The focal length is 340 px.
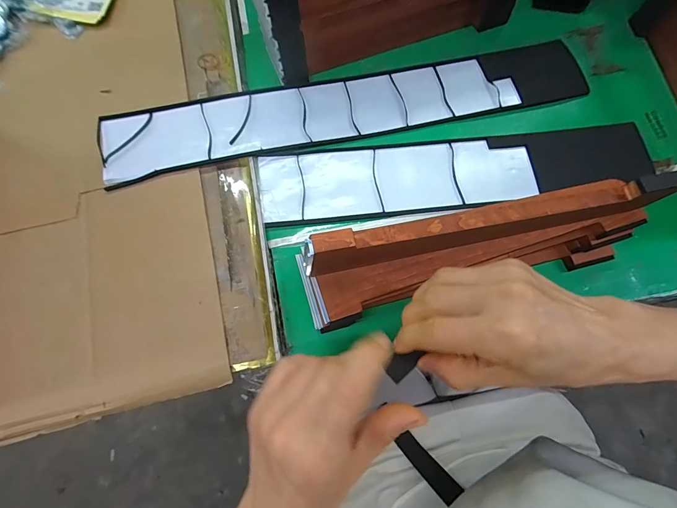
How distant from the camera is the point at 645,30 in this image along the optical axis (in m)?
0.503

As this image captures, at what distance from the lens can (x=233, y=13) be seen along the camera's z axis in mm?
511

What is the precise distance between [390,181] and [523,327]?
0.951ft

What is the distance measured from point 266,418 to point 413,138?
381 millimetres

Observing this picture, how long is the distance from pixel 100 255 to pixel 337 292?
283mm

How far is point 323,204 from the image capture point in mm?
424

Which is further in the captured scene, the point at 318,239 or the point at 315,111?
the point at 315,111

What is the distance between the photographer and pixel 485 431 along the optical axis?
44.8 cm

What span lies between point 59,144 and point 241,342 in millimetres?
345

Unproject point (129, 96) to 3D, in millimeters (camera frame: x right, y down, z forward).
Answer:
(-284, -214, 469)

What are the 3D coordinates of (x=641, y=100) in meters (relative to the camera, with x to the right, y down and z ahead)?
(0.412, -0.208, 0.468)

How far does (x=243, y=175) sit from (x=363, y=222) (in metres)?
0.161

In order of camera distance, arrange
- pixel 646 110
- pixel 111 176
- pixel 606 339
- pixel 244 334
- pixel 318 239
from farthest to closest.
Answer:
pixel 646 110
pixel 111 176
pixel 244 334
pixel 318 239
pixel 606 339

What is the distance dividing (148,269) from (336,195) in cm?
23.6

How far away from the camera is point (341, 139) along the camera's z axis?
451 mm

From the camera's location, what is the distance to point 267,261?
0.399 meters

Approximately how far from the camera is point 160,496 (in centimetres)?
93.3

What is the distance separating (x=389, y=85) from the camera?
473mm

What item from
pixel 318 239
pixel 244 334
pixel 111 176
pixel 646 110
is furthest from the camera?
pixel 646 110

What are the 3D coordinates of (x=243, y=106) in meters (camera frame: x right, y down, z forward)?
(-0.124, -0.192, 0.450)

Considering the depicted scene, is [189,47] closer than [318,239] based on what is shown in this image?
No

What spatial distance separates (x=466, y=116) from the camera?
46.3cm

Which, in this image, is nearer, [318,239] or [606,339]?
[606,339]
